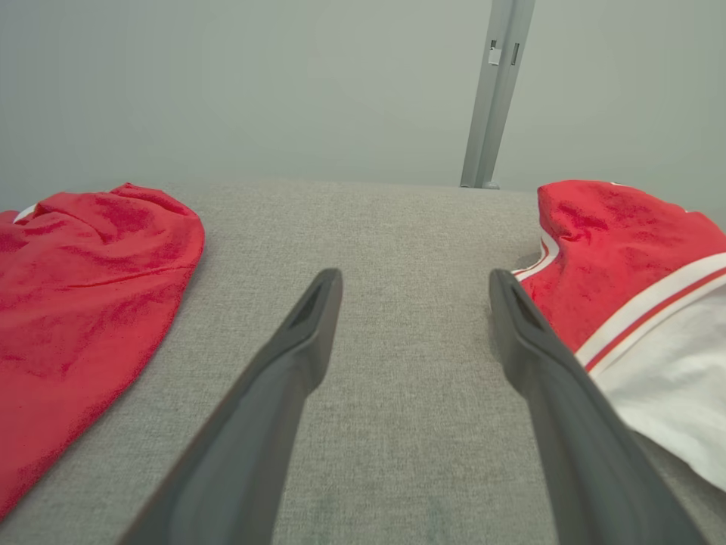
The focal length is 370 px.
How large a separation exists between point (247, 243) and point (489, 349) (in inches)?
8.05

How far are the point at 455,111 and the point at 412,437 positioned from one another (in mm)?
622

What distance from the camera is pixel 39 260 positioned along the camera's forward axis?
23.8cm

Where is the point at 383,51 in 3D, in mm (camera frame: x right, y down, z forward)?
(33, -368, 599)

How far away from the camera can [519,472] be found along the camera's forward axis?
0.172 m

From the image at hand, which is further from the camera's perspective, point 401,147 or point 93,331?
point 401,147

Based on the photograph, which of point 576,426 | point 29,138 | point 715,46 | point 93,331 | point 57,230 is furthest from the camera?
point 29,138

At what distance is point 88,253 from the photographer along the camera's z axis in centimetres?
24.5

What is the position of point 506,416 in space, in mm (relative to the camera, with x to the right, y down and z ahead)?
(77, 77, 192)

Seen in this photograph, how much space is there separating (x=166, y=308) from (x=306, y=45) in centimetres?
53.3

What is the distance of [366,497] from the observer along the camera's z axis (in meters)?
0.167

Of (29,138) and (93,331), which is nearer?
(93,331)

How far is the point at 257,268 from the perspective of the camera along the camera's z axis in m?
0.284

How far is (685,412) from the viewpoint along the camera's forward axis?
170 millimetres

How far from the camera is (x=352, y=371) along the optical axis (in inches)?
8.42

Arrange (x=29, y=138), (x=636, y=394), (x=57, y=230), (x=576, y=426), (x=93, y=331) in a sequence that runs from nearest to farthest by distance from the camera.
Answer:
1. (x=576, y=426)
2. (x=636, y=394)
3. (x=93, y=331)
4. (x=57, y=230)
5. (x=29, y=138)

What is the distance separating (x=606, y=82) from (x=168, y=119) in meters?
0.798

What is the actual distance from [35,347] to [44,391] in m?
0.026

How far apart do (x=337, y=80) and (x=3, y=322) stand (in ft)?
1.886

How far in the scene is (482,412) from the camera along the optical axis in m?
0.195

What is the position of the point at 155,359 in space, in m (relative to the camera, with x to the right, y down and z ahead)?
(-0.116, 0.049, 0.221)

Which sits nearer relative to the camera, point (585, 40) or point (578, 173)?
point (585, 40)

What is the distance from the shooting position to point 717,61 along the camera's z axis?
58.3 cm
